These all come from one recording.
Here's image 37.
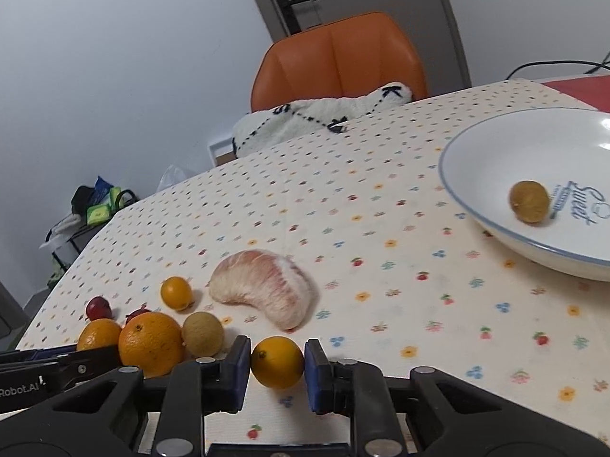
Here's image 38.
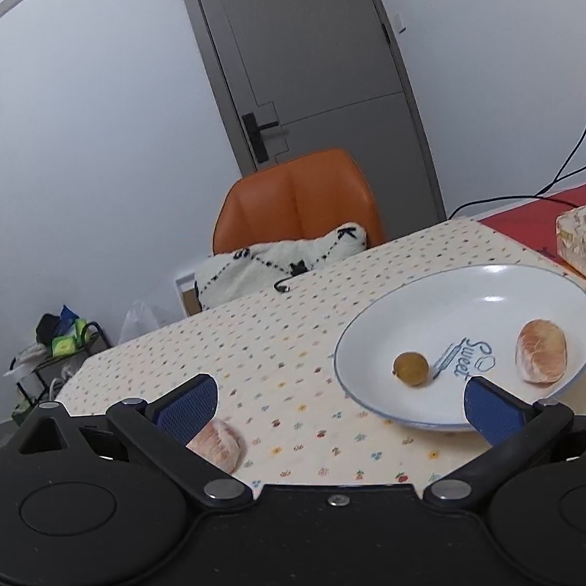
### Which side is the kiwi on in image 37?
left

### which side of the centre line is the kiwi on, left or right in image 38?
right

